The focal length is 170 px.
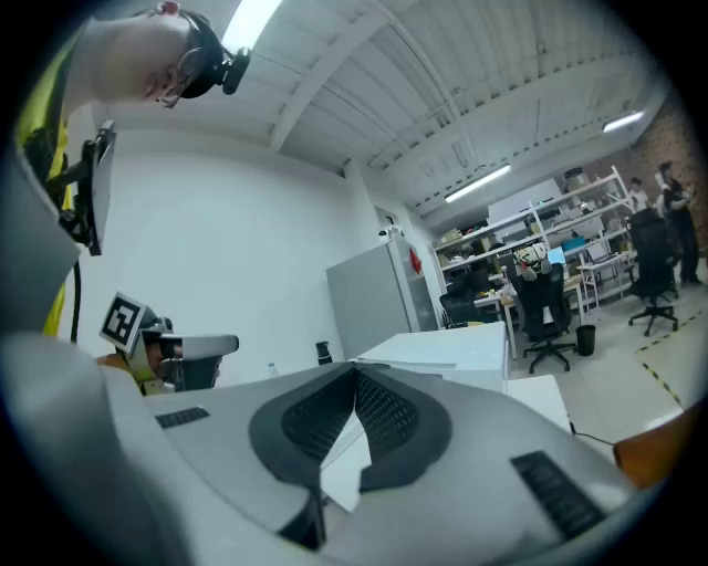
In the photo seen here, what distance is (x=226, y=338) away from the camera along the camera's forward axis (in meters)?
0.194

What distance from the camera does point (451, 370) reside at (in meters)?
0.302
